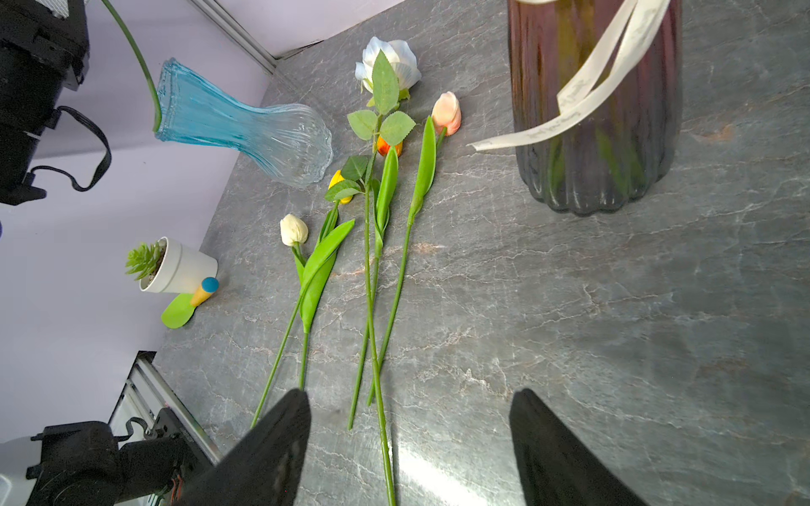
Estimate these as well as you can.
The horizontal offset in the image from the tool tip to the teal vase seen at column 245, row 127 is 20.7 cm left.
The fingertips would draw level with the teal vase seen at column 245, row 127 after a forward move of 31.6 cm.
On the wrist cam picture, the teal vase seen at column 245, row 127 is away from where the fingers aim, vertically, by 5.4 cm up.
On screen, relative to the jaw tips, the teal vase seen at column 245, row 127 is higher.
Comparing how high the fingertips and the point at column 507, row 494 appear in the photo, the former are higher.
